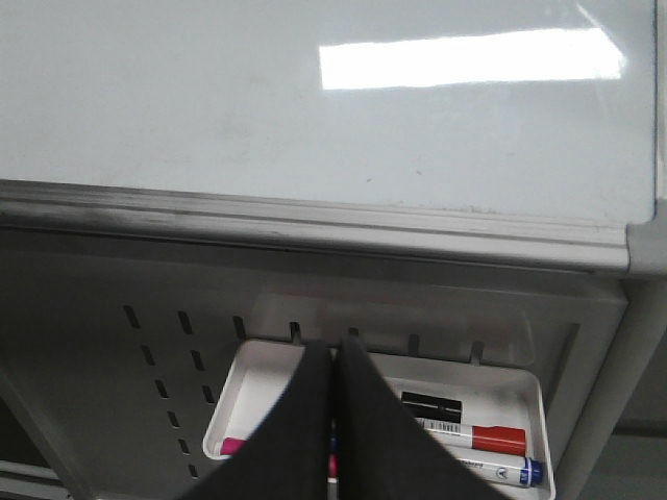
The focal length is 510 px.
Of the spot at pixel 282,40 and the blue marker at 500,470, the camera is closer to the spot at pixel 282,40.
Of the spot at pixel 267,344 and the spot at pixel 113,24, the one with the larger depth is the spot at pixel 267,344.
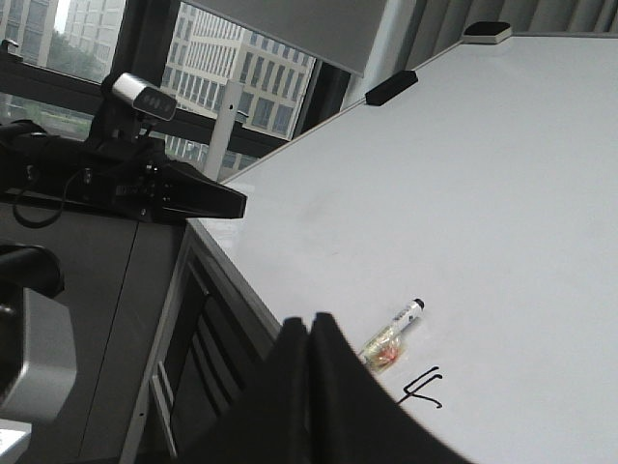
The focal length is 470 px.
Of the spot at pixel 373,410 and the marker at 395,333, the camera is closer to the spot at pixel 373,410.
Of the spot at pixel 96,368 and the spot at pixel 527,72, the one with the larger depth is the spot at pixel 96,368.
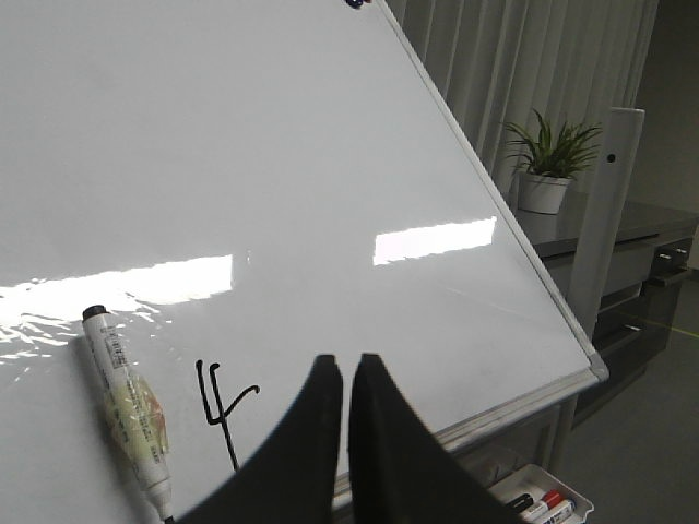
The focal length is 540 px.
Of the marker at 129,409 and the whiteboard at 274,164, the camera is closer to the marker.
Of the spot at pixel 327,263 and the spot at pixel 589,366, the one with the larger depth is the spot at pixel 589,366.
